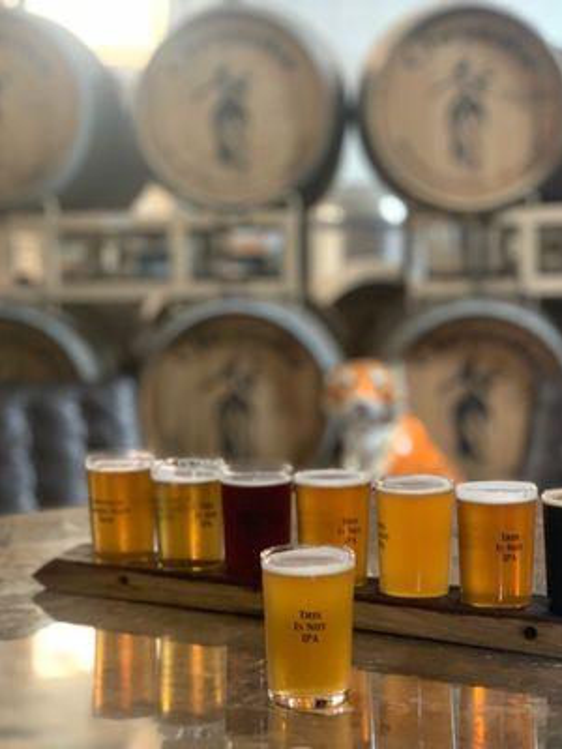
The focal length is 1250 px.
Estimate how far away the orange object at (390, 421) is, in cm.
245.5
